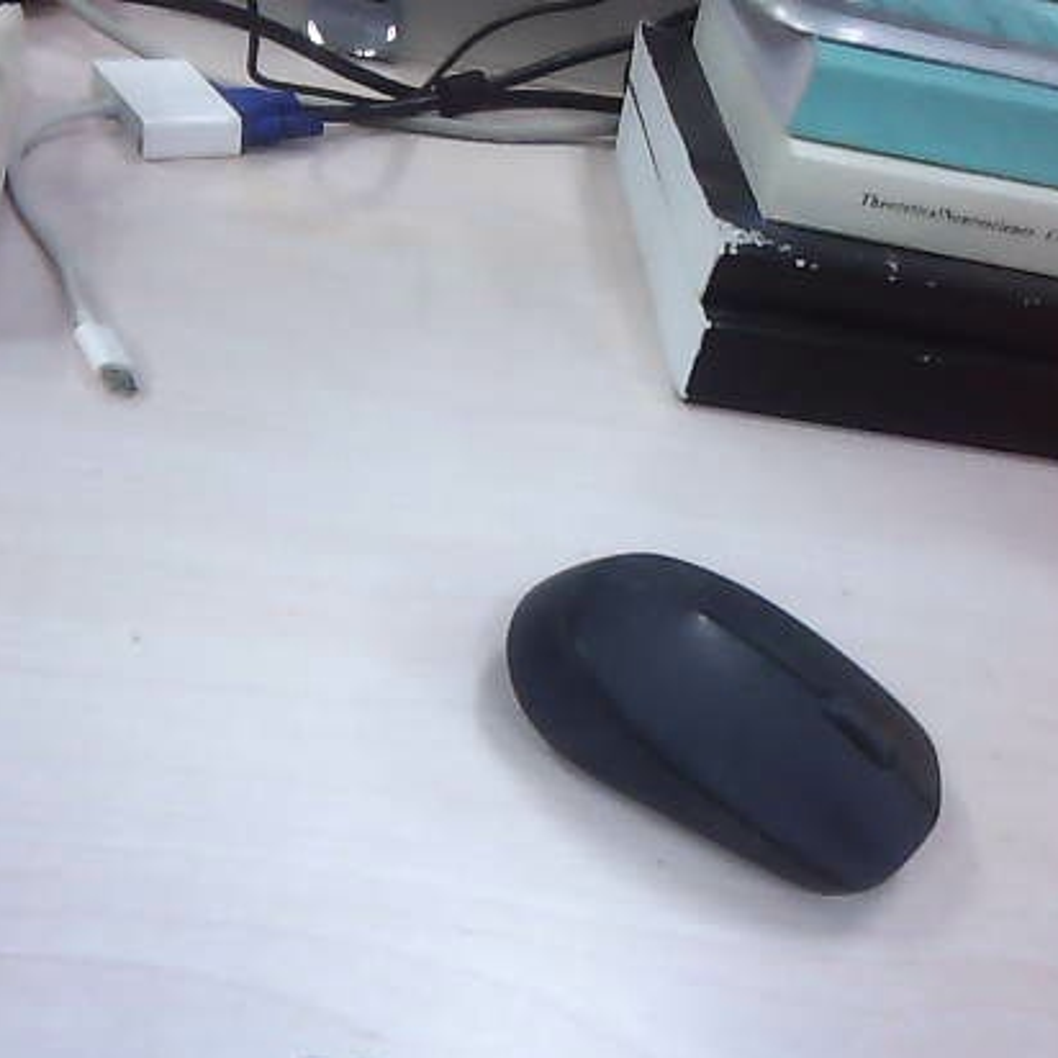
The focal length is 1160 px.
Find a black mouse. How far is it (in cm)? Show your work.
Pixel: (725, 722)
Edges: (519, 603), (933, 825)
Size in the image = √((933 - 519)² + (825 - 603)²) = 470 px
Real size ≈ 9.3 cm
Depth = focal length × real size / size in the image = 1160 × 9.3 / 470 = 23.0 cm
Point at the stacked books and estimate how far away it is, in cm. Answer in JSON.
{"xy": [946, 232], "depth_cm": 36.1}
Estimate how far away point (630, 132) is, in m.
0.469
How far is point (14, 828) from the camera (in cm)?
21.2
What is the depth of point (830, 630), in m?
0.291
